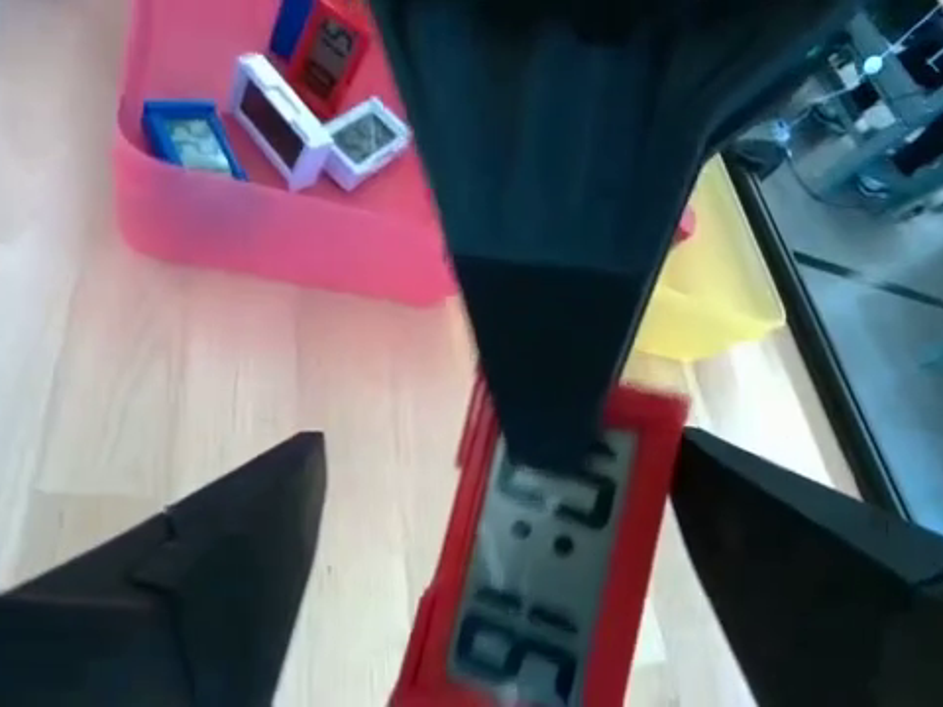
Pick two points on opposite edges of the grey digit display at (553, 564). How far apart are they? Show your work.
Actual size ≈ 1.9 cm
Edges: (475, 548), (606, 575)
Size in the image = sqrt((606 - 475)^2 + (575 - 548)^2) = 134 px
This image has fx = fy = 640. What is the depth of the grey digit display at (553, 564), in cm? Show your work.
Depth = focal length * actual size / size in the image = 640 * 1.9 / 134 = 9.1 cm
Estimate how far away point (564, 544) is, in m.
0.094
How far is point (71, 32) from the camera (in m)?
0.319
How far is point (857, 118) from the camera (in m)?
3.145
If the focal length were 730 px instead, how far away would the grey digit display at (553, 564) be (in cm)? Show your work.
Depth = focal length * actual size / size in the image = 730 * 1.9 / 134 = 10.4 cm
